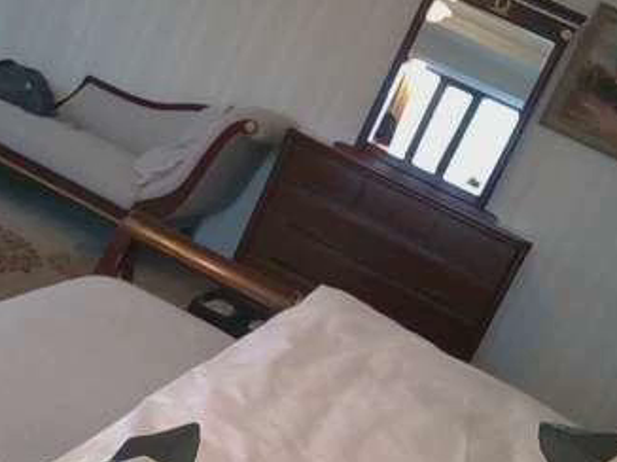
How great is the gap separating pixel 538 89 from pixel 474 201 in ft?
1.943

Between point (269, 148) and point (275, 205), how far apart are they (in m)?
0.336

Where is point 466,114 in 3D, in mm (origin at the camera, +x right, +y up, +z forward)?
(750, 548, 3543)

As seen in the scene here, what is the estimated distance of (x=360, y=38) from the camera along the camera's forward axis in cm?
364.2

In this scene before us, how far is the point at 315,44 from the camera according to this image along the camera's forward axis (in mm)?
3685

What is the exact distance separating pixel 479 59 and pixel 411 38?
333mm

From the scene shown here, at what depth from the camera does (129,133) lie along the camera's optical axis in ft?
12.345

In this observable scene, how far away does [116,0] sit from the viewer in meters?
3.860

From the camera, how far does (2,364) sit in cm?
119.2

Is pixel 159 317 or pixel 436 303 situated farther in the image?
pixel 436 303

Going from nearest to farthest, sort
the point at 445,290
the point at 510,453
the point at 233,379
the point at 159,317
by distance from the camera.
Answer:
the point at 233,379 → the point at 510,453 → the point at 159,317 → the point at 445,290

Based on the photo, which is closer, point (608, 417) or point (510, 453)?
point (510, 453)

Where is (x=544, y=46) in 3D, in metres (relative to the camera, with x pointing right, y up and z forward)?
(1.089, 0.850, 3.452)

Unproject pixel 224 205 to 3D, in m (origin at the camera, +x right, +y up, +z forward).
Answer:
(-0.400, 0.120, 3.611)

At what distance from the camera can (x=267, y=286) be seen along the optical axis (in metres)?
1.812

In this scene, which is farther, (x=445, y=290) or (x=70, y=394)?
(x=445, y=290)

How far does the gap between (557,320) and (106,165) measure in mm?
2204

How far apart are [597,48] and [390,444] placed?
2885 mm

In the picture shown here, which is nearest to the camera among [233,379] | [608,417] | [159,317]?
[233,379]

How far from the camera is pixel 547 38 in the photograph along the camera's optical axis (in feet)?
11.301

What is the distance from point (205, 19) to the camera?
3.780m

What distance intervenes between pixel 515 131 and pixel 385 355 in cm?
228.7

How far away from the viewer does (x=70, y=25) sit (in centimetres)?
391.4
